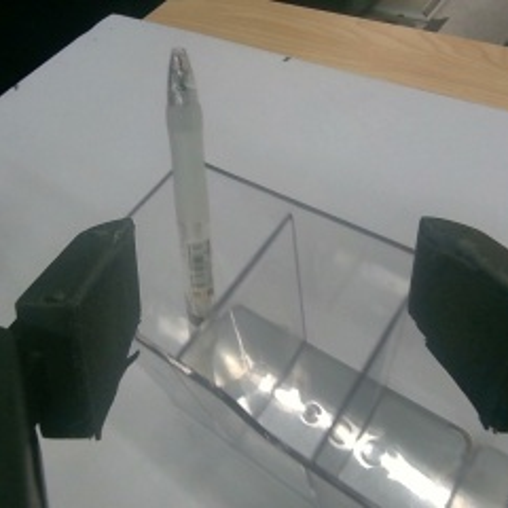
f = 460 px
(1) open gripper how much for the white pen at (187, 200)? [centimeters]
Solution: The white pen at (187, 200): about 1.2cm.
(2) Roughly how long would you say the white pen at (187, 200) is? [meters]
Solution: My estimate is 0.097m.
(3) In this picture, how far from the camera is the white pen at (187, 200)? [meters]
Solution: Somewhere near 0.153m.
